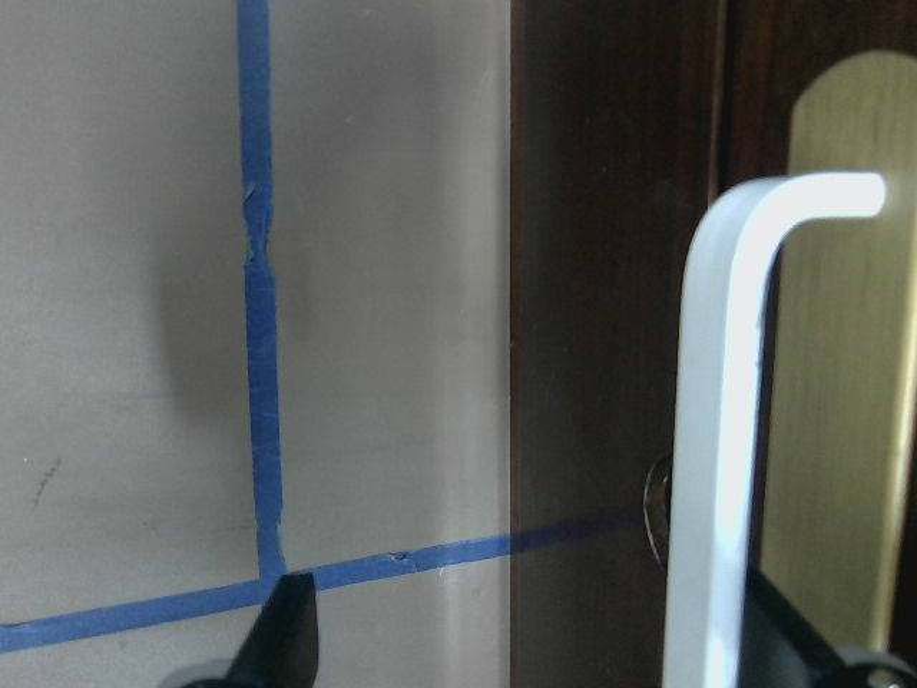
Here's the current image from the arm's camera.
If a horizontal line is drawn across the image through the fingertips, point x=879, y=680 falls below it.
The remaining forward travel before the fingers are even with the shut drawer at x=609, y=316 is 45 mm.
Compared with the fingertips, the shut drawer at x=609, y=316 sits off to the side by 32 mm to the right.
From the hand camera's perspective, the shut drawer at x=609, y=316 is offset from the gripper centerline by 62 mm up.
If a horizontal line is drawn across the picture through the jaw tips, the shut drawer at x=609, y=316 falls above it.
